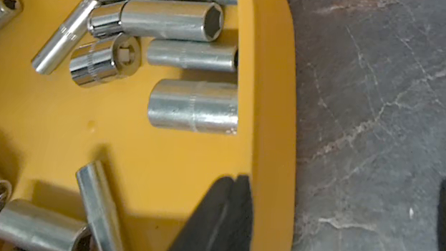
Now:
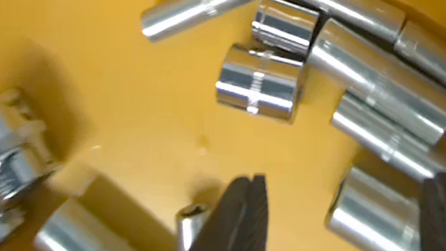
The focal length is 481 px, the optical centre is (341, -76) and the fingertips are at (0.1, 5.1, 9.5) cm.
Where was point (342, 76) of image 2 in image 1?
[145, 28]
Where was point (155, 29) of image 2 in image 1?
[42, 65]
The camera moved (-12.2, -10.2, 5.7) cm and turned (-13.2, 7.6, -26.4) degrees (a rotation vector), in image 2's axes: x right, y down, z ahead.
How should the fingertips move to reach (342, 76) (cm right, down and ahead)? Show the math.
In image 1: (145, 28)
Lens distortion: small
Corrected for the turn = (145, 28) rotated by (13.2, -7.6, 26.4) degrees = (66, -197)
Parallax in x = 66 - 342 = -276 px
Pixels from centre = 66 - 341 = -275 px
Depth = (focal length * move right - pixels from centre * move ahead) / parallax = (481 * (-12.2) - (-275) * 5.7) / (-276) = (-5868.2 - (-1567.5)) / (-276) = -4300.7 / (-276) = 15.6 cm
Right of the camera ≈ 0.0 cm
Down from the camera ≈ 4.6 cm
Offset = (right, down, depth) - fingertips = (0.0, 4.6, 15.6) - (0.1, 5.1, 9.5) = (-0.1, -0.5, 6.1) cm
Is that point where the fingertips would close? no
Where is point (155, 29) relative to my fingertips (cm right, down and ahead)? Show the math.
In image 1: (42, 65)
Lens distortion: small
Corrected for the turn = (42, 65) rotated by (13.2, -7.6, 26.4) degrees = (-60, -212)
Parallax in y = -212 - 29 = -241 px
Pixels from centre = -212 - (-76) = -136 px
Depth = (focal length * move down - pixels from centre * move ahead) / parallax = (481 * (-10.2) - (-136) * 5.7) / (-241) = (-4906.2 - (-775.2)) / (-241) = -4131 / (-241) = 17.1 cm
Right of the camera ≈ -6.6 cm
Down from the camera ≈ 3.5 cm
Offset = (right, down, depth) - fingertips = (-6.6, 3.5, 17.1) - (0.1, 5.1, 9.5) = (-6.7, -1.6, 7.6) cm
Is that point where the fingertips would close? no
